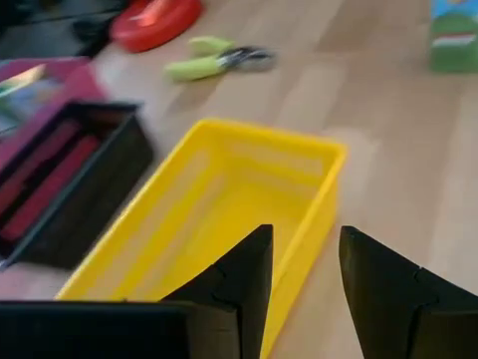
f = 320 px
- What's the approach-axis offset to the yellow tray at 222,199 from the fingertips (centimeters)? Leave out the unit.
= 13.5
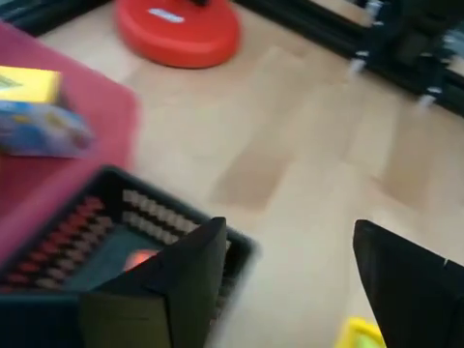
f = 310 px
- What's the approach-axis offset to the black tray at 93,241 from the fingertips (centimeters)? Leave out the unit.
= 8.9
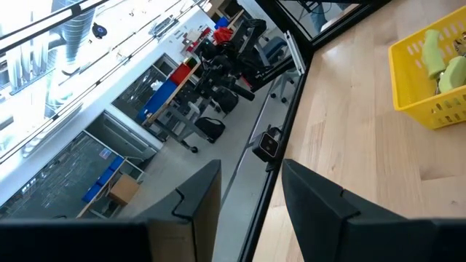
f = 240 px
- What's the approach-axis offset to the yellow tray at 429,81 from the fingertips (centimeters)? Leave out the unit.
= 21.9
